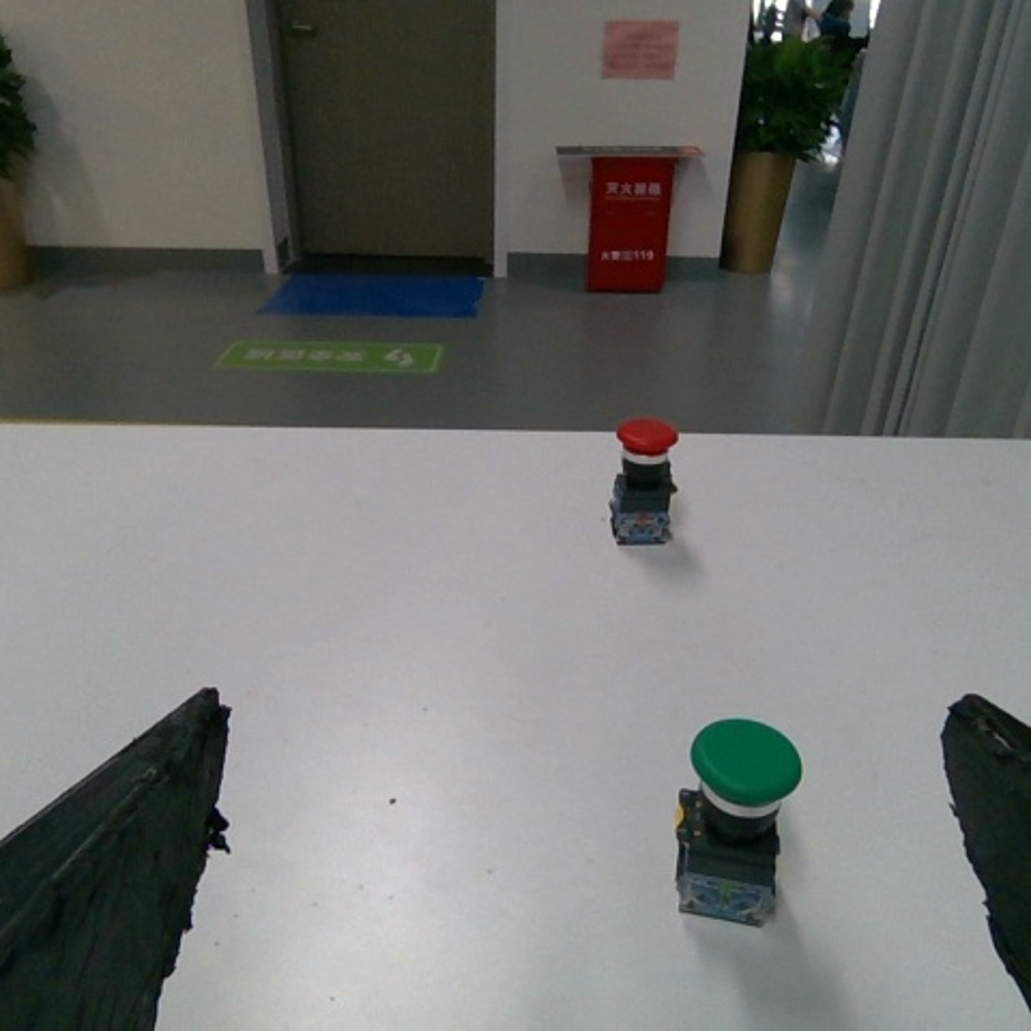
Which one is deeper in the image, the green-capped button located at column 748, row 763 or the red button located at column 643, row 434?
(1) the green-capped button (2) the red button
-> 2
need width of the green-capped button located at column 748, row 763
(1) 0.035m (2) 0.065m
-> 1
